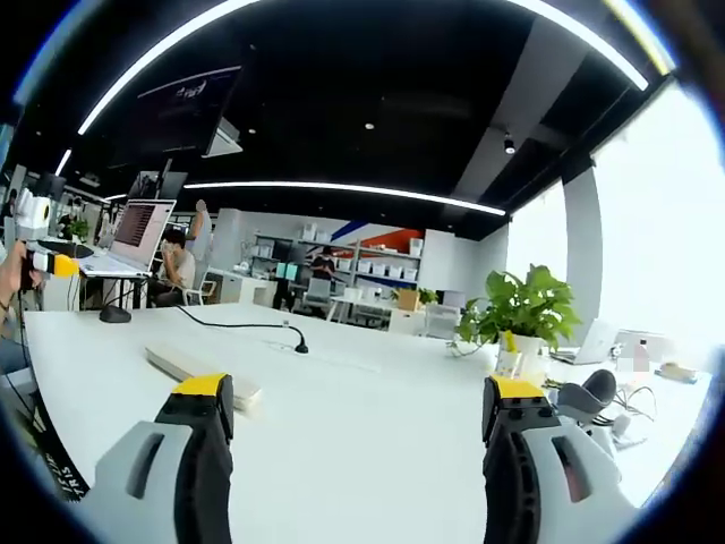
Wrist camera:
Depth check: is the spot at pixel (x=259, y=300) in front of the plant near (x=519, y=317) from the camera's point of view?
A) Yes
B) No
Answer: B)
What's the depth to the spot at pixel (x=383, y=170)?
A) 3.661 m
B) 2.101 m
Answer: A)
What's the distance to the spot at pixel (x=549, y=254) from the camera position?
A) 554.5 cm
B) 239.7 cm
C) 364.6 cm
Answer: B)
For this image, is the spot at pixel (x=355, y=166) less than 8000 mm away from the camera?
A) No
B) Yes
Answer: B)
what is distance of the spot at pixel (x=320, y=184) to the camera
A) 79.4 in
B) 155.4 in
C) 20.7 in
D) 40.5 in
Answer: B)
